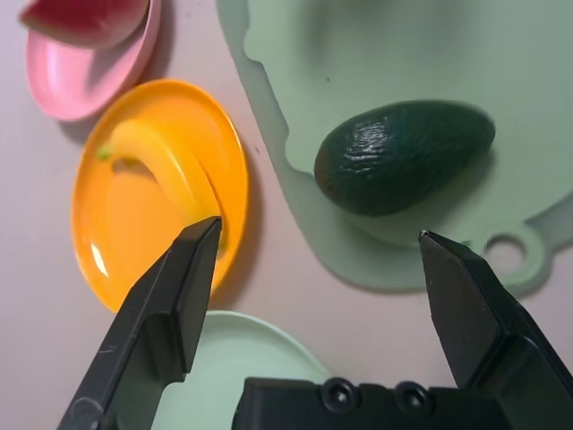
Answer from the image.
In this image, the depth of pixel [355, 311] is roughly 228 millimetres.
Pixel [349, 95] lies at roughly 239 millimetres from the camera.
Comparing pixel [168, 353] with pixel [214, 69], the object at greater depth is pixel [214, 69].
